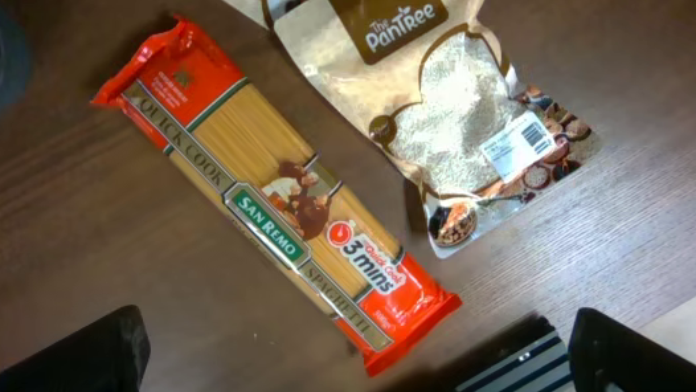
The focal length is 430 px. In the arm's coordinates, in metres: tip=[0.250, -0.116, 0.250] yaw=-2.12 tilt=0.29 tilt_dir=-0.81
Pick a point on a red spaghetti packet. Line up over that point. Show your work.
Red spaghetti packet: at (385, 317)
Spot straight below the gripper: (338, 165)
Error right in the picture ≈ 0.037 m
Error up in the picture ≈ -0.118 m
Picture right, in the arm's axes = (cos(yaw), sin(yaw)) = (cos(-2.12), sin(-2.12)) = (-0.522, -0.853)
Picture up, in the arm's axes = (-sin(yaw), cos(yaw)) = (0.853, -0.522)
Move = error right * picture right + error up * picture up = 0.037 * (-0.522, -0.853) + (-0.118) * (0.853, -0.522) = (-0.120, 0.030) m
New position = tip + move = (0.250, -0.116) + (-0.120, 0.030) = (0.130, -0.086) m
Length of the move = sqrt((-0.120)^2 + 0.030^2) = 0.124 m
Lined up before moving (within 0.02 m)? 0.124 >= 0.02, so no
